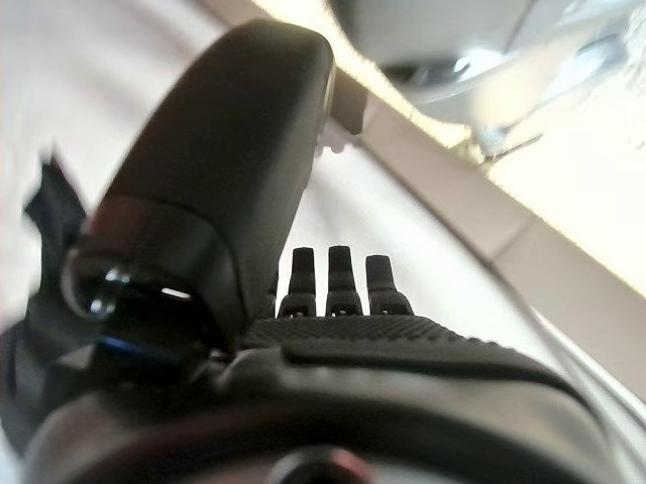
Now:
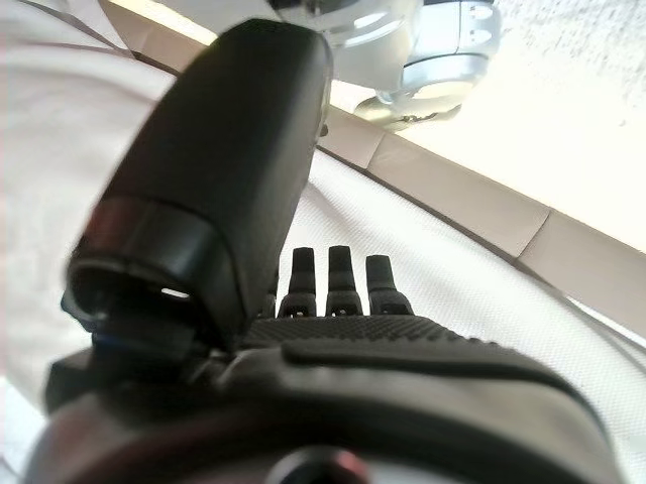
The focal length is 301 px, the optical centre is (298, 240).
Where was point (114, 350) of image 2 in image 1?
on the gripper
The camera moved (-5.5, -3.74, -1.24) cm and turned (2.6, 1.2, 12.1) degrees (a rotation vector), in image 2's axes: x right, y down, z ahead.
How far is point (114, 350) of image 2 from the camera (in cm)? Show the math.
Same point in image 1: it moves with the camera, so can't triangulate
Depth by eye ≈ 5.2 cm
